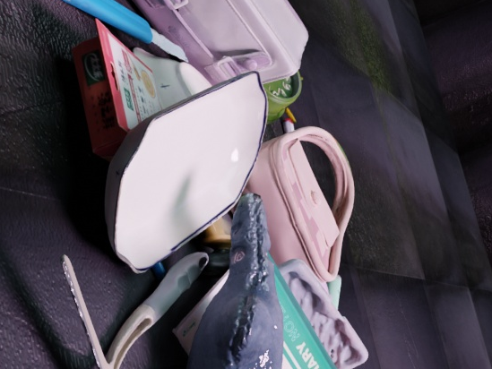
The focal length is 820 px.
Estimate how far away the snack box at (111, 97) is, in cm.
78.8
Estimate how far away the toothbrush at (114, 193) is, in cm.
79.9
